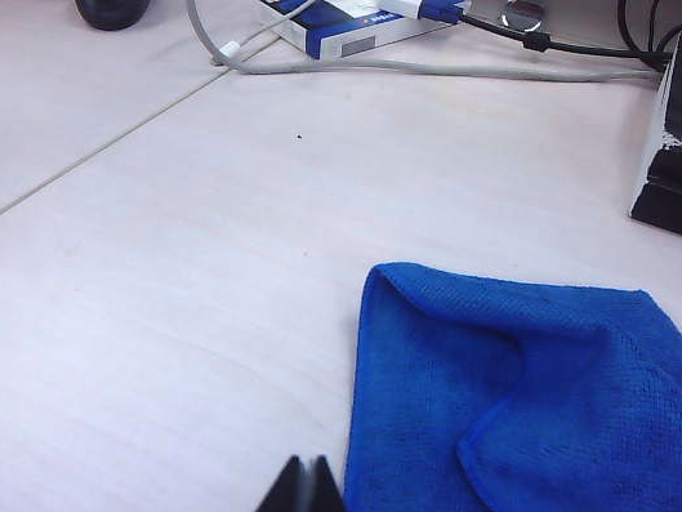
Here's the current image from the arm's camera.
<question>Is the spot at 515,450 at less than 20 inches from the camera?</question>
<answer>Yes</answer>
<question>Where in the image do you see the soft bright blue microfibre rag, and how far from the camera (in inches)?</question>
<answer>547,418, 9.1 inches</answer>
